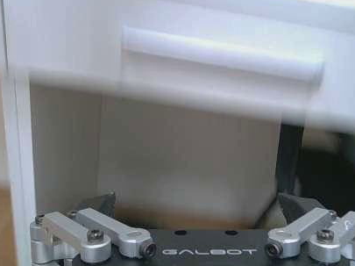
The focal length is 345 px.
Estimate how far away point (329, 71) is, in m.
0.383
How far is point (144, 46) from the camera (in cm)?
37.0
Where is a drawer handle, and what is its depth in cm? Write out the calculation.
Pixel: (224, 52)
Endpoints: (124, 42), (322, 70)
Size in pixels = √((322 - 124)² + (70 - 42)²) = 200 px
Physical size ≈ 21.9 cm
Distance from the camera = focal length × physical size / size in pixels = 345 × 21.9 / 200 = 37.8 cm
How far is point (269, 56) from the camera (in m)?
0.375
